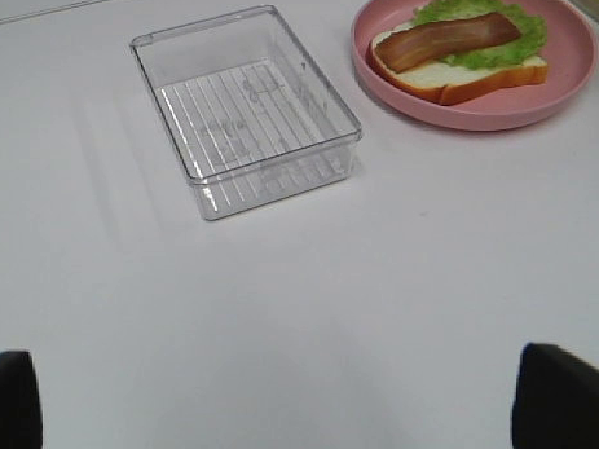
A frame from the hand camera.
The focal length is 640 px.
How far are the surface at (x=349, y=188) and the surface at (x=215, y=362) from each other?
a. 4.8 cm
b. 17.7 cm
c. 9.2 cm
Answer: b
Depth to the surface at (x=582, y=139), please.
a. 34.3 cm
b. 53.0 cm
Answer: b
quick check: the surface at (x=520, y=334) or the surface at (x=349, y=188) closer to cam?
a. the surface at (x=349, y=188)
b. the surface at (x=520, y=334)
Answer: b
